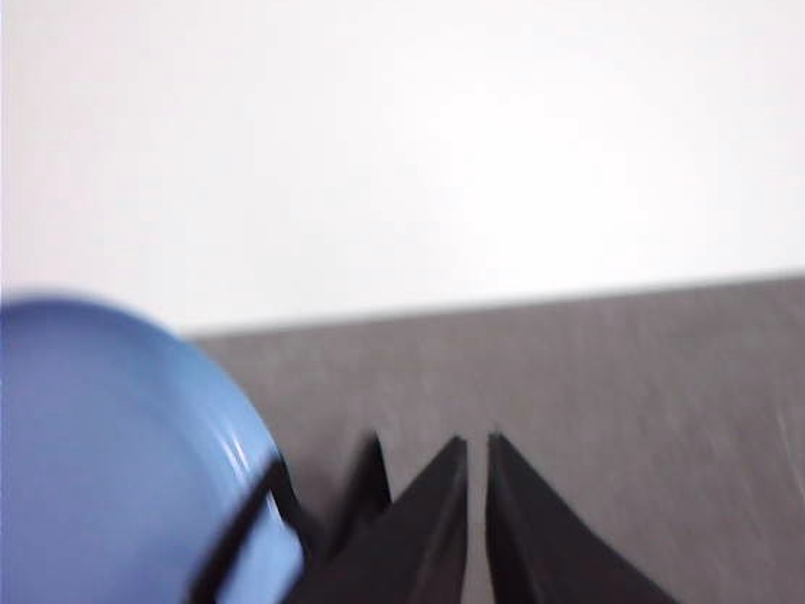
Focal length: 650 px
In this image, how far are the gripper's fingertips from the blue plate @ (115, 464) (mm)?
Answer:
About 281 millimetres.
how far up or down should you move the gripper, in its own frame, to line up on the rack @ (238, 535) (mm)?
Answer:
Down by 131 millimetres.
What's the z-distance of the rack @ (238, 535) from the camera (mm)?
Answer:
About 292 millimetres.
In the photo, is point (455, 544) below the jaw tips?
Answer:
Yes.
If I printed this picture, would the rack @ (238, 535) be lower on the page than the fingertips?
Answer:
Yes.
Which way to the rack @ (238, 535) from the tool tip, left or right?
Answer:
Left.
